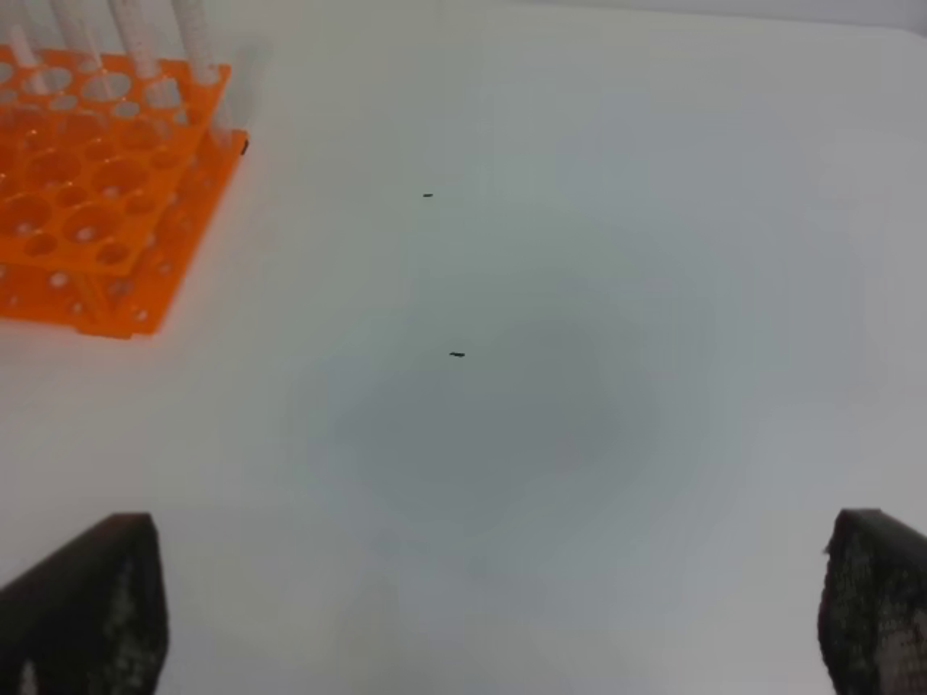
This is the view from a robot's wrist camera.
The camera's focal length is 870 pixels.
How far forward is the rack seen at (89,219), measured from the fingertips along where the gripper points?
A: 9.0 centimeters
B: 34.8 centimeters
C: 17.7 centimeters
Answer: B
In the left-right direction, how far is the rack seen at (89,219) from the fingers?
A: 19.5 centimeters to the right
B: 19.5 centimeters to the left
Answer: B
